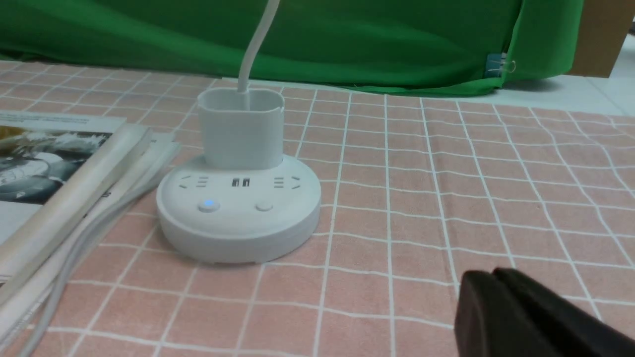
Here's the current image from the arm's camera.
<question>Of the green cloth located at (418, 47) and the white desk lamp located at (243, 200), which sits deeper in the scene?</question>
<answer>The green cloth, by depth.</answer>
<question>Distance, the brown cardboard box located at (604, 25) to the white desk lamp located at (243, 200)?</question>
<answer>My estimate is 25.5 inches.</answer>
